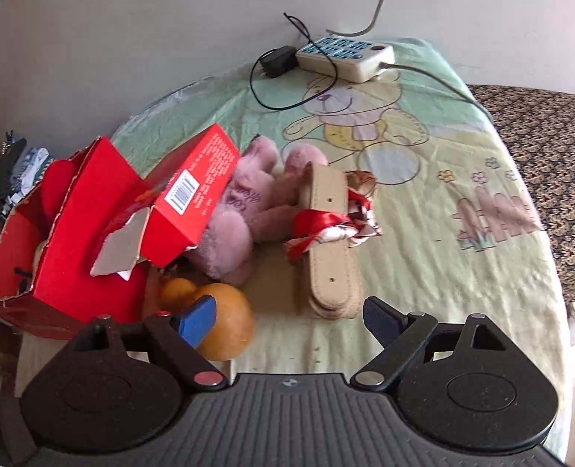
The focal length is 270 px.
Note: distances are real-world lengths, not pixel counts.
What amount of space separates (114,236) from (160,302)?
72mm

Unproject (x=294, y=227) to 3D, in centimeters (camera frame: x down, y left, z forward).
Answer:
(-0.5, -0.5, 21.2)

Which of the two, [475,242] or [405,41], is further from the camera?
[405,41]

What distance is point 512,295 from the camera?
153 mm

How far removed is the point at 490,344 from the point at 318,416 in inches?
2.51

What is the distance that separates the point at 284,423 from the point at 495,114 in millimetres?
617

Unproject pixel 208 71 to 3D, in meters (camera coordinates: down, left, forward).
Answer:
(-0.357, 0.176, 0.514)

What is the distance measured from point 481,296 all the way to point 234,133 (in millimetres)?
355

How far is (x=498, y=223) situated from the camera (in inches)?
7.29

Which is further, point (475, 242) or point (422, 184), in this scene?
point (422, 184)

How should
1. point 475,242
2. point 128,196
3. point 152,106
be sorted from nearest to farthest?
1. point 475,242
2. point 128,196
3. point 152,106

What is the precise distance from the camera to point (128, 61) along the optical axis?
0.473 meters

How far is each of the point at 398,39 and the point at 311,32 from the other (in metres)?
0.172

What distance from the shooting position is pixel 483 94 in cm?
43.5

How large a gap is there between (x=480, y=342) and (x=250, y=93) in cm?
46.6

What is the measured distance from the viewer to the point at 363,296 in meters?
0.197

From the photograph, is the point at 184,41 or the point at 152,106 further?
the point at 152,106

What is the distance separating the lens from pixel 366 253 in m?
0.215

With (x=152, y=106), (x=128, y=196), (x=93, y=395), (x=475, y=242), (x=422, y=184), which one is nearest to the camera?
(x=93, y=395)

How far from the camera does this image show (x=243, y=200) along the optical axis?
0.233 metres

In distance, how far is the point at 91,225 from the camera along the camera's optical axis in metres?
0.210

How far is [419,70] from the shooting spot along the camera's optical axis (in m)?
0.295

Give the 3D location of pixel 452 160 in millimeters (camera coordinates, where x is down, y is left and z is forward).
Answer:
(-74, -165, 234)
